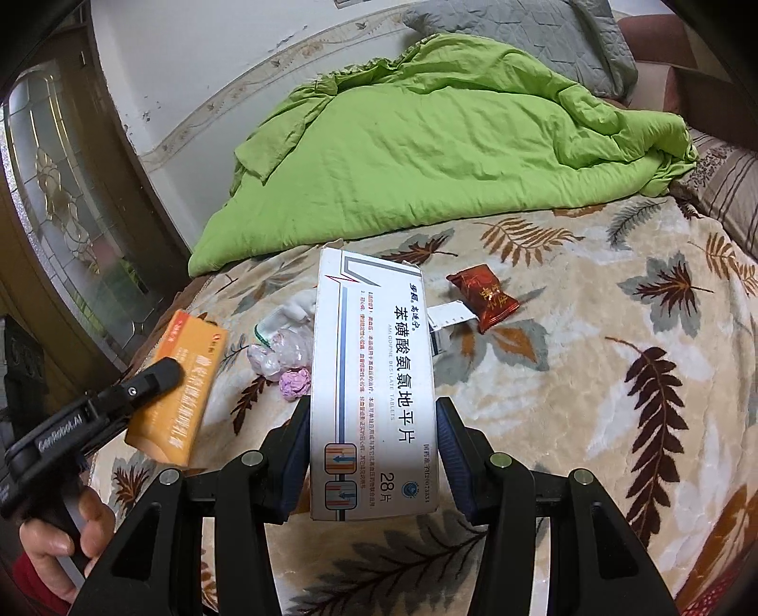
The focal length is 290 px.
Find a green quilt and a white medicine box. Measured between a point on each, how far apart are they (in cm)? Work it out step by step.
Green quilt: pixel (426, 151), depth ≈ 49.0 cm
White medicine box: pixel (374, 379), depth ≈ 10.8 cm
Offset in the image plane ≈ 37.8 cm
Depth offset = 49.0 - 10.8 = 38.2 cm
Distance = √(offset in the image plane² + depth offset²) = √(37.8² + 38.2²) = 53.7 cm
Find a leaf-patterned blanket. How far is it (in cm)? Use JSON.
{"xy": [591, 379], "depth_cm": 17.8}
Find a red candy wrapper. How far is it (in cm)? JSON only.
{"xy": [482, 295], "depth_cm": 26.3}
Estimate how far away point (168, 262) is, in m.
0.958
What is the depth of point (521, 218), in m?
0.404
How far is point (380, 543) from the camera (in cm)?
14.8
